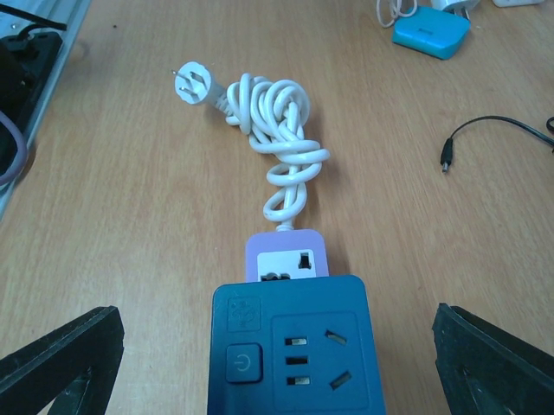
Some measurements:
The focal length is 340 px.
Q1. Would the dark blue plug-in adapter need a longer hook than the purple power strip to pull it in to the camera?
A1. No

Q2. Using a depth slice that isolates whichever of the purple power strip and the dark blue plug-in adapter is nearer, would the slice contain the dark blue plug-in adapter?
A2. Yes

